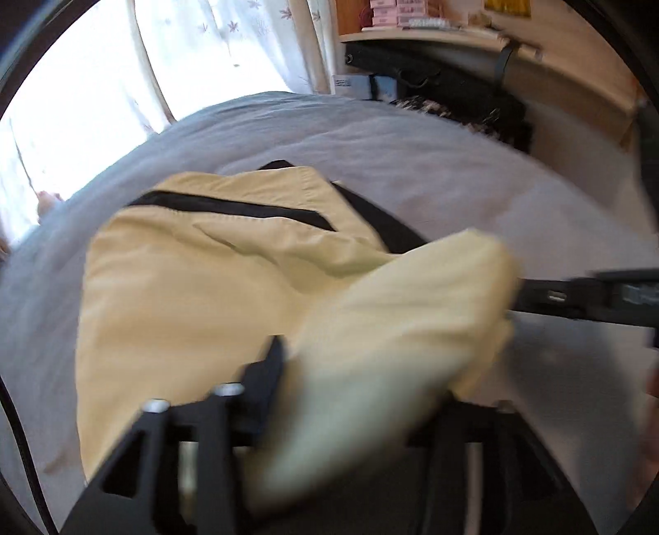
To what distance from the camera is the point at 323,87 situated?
961 millimetres

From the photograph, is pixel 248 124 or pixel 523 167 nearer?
pixel 523 167

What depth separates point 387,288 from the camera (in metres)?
0.112

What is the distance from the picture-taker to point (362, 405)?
3.08 inches

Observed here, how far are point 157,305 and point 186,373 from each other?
0.059 meters

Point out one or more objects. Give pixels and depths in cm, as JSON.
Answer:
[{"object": "grey blanket", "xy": [412, 156], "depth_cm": 32.9}, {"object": "pale yellow jacket", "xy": [185, 288], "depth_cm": 14.8}]

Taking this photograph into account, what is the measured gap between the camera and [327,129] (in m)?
0.428

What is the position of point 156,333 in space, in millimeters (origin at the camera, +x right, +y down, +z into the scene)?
(-103, 32, 123)

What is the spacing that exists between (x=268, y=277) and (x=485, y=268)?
0.409ft

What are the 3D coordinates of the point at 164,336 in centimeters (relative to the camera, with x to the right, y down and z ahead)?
(-9.6, 3.4, 12.2)

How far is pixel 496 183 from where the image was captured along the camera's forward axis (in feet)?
0.897

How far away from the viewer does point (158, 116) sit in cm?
71.7

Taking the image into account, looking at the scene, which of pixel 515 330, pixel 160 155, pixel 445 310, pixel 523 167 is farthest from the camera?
pixel 160 155

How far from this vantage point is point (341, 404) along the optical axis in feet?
0.266

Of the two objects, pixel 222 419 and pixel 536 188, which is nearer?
pixel 222 419

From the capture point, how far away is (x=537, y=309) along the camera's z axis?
11.2 centimetres

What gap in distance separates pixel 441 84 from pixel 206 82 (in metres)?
0.923
